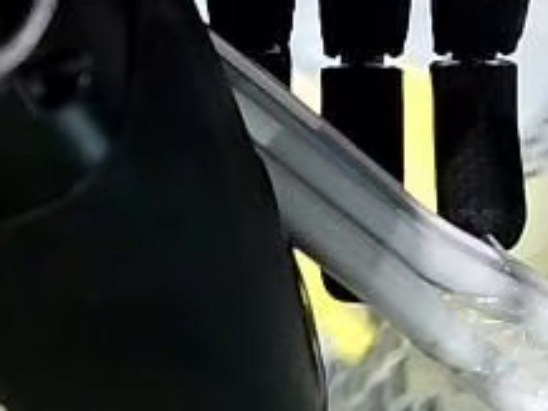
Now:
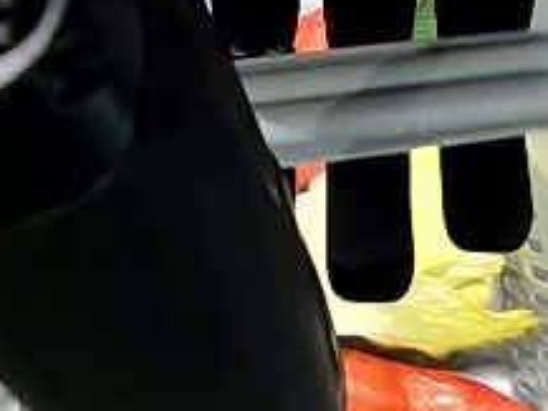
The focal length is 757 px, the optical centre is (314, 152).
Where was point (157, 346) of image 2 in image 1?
on the gripper
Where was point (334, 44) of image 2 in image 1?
on the gripper
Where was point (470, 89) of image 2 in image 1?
moved
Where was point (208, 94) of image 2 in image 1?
on the gripper
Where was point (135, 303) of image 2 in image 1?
on the gripper
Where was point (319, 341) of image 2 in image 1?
on the gripper
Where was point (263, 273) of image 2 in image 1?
on the gripper
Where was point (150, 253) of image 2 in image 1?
on the gripper
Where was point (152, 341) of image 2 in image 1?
on the gripper
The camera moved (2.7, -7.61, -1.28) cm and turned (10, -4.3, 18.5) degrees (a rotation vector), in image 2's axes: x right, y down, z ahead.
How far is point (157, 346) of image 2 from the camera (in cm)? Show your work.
Match in image 1: it moves with the camera, so can't triangulate
Depth ≈ 7.0 cm
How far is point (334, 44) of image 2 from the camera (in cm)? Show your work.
Match in image 1: it moves with the camera, so can't triangulate
Depth ≈ 12.3 cm
